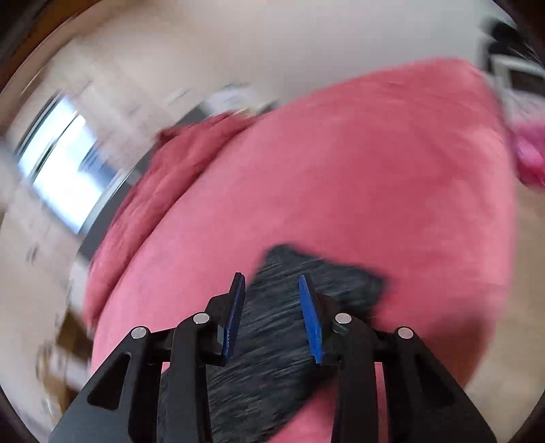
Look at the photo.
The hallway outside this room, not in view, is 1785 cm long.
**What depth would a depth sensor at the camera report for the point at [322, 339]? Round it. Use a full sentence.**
As far as I can tell, the point at [322, 339] is 7 cm from the camera.

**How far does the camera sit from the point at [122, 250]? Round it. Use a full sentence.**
The camera sees the point at [122, 250] at a depth of 93 cm.

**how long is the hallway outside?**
The hallway is 1785 cm long.

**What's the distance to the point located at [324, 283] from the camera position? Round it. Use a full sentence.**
From where the picture was taken, the point located at [324, 283] is about 19 cm away.

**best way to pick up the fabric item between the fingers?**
pinch a fold and lift slowly

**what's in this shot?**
A black gripper is over a dark piece of fabric lying on a large pinkish-red surface, with a blurry room behind it.

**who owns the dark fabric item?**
can't tell from a photo

